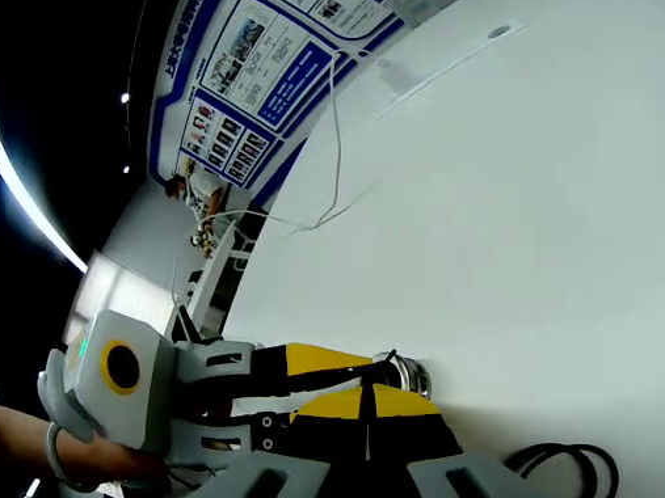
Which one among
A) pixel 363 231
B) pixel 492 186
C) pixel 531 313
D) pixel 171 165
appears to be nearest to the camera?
pixel 531 313

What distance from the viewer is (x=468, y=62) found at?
0.880 feet

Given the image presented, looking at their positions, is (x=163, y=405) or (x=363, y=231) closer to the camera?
(x=163, y=405)

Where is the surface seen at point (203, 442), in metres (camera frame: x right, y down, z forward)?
(-0.075, 0.104, 0.112)

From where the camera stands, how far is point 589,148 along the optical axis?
0.099 meters

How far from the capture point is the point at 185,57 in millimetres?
1935

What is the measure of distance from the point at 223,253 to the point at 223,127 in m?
1.625

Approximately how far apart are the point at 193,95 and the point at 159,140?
1.135m

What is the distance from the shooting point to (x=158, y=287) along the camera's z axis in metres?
3.647

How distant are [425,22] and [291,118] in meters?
1.998

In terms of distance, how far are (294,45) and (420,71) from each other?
6.422 feet

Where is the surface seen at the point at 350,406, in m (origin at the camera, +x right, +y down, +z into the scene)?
(0.005, 0.055, 0.085)

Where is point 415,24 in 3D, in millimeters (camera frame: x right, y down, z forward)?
(249, -772, 679)

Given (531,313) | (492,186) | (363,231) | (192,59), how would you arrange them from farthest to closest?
(192,59) > (363,231) > (492,186) > (531,313)

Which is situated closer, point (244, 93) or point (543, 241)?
point (543, 241)

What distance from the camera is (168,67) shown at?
205.6 cm

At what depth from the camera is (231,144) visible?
9.557 ft

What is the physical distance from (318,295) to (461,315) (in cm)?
17.3

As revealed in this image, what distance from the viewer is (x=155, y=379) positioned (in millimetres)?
120

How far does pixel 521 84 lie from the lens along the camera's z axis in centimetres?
17.0

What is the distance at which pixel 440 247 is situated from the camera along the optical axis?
0.173m

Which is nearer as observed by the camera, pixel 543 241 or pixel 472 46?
pixel 543 241

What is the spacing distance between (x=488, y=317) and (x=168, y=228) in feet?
15.329
